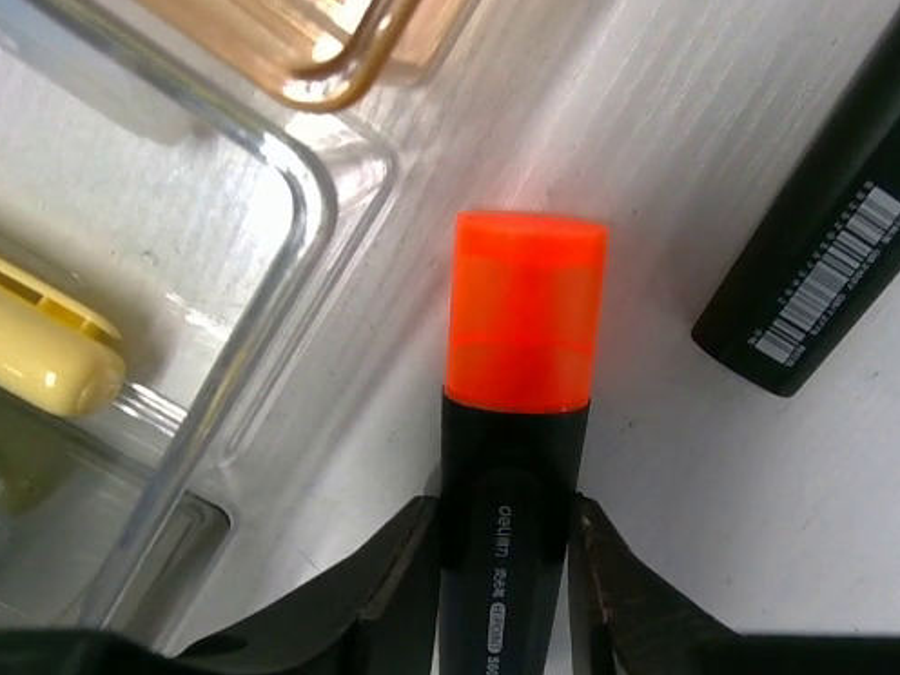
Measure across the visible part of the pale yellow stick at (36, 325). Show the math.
Physical size ≈ 1.8 cm
Edges: (3, 387), (55, 291)
Size in the image = √((55 - 3)² + (387 - 291)²) = 109 px
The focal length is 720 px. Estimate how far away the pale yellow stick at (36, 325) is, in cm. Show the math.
Distance = focal length · physical size / size in the image = 720 · 1.8 / 109 = 11.9 cm
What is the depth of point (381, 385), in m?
0.141
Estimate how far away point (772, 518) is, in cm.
15.5
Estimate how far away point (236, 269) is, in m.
0.131
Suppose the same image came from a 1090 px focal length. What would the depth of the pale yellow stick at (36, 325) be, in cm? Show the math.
Distance = focal length · physical size / size in the image = 1090 · 1.8 / 109 = 18.0 cm
